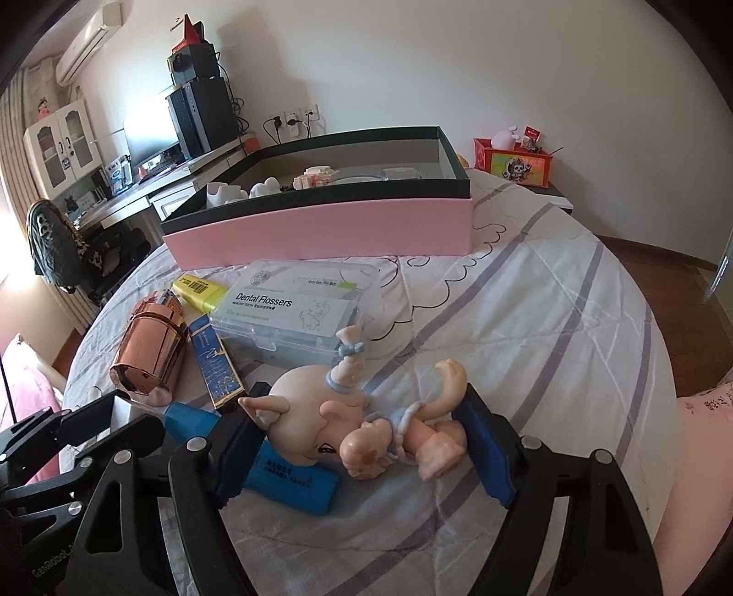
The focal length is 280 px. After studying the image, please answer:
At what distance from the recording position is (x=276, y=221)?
0.661 feet

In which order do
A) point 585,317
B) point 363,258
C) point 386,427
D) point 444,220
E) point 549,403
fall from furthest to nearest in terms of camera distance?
point 363,258
point 444,220
point 585,317
point 549,403
point 386,427

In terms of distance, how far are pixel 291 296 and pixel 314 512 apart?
0.343 ft

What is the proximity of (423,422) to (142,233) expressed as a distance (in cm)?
203.9

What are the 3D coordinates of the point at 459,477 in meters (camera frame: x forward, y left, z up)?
(0.096, -0.040, -0.067)

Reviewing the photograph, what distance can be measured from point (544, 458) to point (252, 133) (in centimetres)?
159.6

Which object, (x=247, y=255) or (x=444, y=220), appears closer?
(x=444, y=220)

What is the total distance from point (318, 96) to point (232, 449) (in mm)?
1451

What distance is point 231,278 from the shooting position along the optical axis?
0.222 m

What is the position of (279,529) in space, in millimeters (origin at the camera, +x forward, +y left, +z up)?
(89, 34, -91)

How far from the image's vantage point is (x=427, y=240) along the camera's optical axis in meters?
0.194

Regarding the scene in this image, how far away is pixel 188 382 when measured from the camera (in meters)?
0.150

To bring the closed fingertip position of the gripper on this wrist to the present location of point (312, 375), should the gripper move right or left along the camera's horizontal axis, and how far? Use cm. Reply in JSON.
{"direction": "left", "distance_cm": 1.8}

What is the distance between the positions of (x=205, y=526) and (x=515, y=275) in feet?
0.667

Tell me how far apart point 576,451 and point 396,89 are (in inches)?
55.09

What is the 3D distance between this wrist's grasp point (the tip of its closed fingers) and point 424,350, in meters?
0.039

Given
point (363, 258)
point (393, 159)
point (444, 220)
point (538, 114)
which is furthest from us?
point (538, 114)

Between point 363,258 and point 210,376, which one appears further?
point 363,258

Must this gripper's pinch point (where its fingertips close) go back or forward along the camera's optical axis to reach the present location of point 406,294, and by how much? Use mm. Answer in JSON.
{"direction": "forward", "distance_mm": 48}

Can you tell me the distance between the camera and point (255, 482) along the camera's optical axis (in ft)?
0.322

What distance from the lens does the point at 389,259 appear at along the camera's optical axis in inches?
8.14

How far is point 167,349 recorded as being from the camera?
0.462 feet

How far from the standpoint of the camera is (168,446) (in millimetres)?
113

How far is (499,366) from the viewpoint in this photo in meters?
0.129

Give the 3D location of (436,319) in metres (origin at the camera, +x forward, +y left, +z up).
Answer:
(0.158, -0.043, -0.003)

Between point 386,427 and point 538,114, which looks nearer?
point 386,427

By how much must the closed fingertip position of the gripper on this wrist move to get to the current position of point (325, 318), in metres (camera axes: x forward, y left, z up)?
(0.001, 0.018, 0.034)
